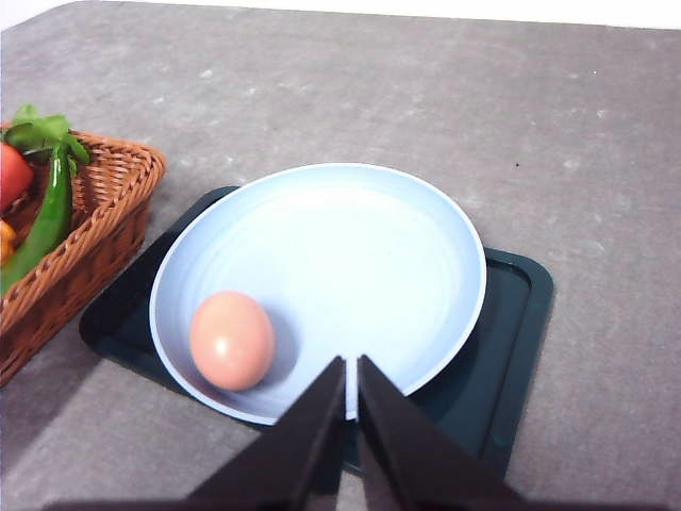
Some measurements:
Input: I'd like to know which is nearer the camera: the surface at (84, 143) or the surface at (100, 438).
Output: The surface at (100, 438)
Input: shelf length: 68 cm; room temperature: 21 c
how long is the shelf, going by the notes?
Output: 68 cm
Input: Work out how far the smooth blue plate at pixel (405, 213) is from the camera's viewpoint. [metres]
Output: 0.333 m
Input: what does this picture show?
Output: a gripper reaching over a light blue plate with an egg on it, set on a dark tray beside a basket of vegetables.
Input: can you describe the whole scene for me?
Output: a pale blue round plate with a brownish-pink egg on it sits on a dark tray, on a grey table. to the left there's a brown wicker basket with red, orange and green vegetables in it. dark gripper fingers poke in from the bottom of the view.
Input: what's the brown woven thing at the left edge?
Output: it's a wicker basket.
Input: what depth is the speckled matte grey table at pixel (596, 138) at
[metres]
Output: 0.396 m
